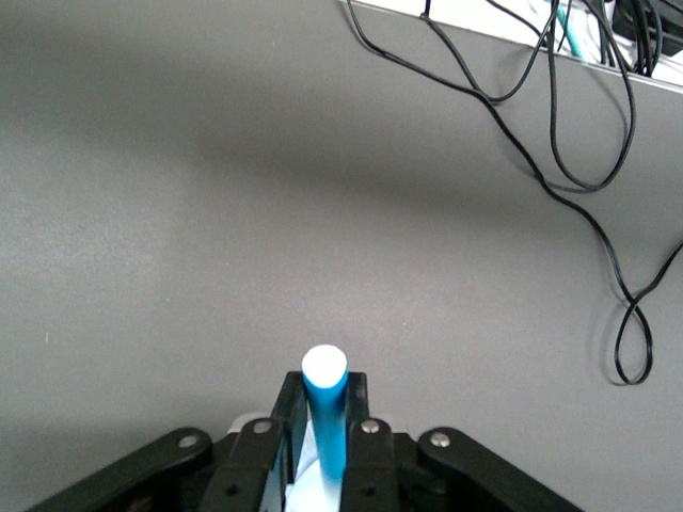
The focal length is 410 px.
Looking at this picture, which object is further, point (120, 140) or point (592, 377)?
point (592, 377)

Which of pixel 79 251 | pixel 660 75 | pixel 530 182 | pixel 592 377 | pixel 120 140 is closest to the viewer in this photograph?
pixel 79 251

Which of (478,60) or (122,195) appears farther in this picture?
(478,60)

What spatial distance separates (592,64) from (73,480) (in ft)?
1.911

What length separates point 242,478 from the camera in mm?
90

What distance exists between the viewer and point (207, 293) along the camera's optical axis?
0.311m

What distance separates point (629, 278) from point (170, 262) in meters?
0.402

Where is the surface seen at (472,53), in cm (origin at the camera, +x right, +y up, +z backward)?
(12.5, 20.0, -40.2)

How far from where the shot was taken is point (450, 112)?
1.259 ft

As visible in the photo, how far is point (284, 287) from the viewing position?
322 mm

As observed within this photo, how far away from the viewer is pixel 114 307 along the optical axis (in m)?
0.297

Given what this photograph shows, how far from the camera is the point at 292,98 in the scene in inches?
14.08

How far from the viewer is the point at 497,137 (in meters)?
0.387

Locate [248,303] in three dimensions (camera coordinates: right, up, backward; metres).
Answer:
(-0.073, -0.035, -0.315)

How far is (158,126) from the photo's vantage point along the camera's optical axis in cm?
33.1

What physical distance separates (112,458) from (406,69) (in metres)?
0.394

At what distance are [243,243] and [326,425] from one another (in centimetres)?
20.1

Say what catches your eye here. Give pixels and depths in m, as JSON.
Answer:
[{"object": "blue marker", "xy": [328, 410], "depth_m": 0.144}]
